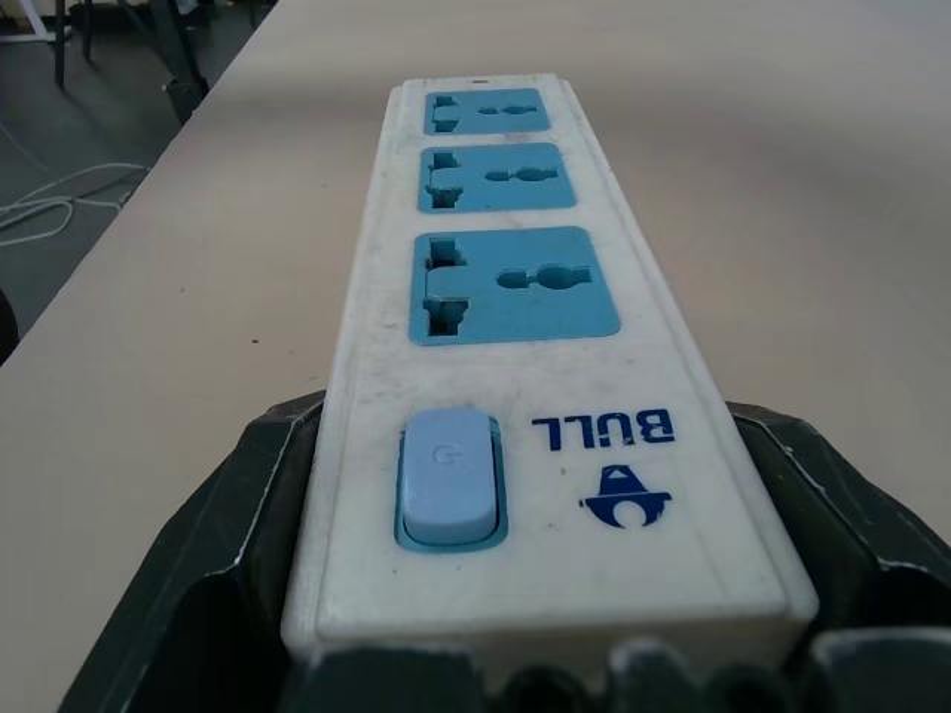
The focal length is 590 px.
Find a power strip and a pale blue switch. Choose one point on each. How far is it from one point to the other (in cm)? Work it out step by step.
Power strip: pixel (537, 490), depth ≈ 6.8 cm
Pale blue switch: pixel (448, 479), depth ≈ 6.5 cm
Offset in the image plane ≈ 1.0 cm
Depth offset = 6.8 - 6.5 = 0.3 cm
Distance = √(offset in the image plane² + depth offset²) = √(1.0² + 0.3²) = 1.0 cm
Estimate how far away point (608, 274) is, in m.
0.098
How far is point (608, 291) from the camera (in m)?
0.094
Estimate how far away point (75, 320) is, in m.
0.159
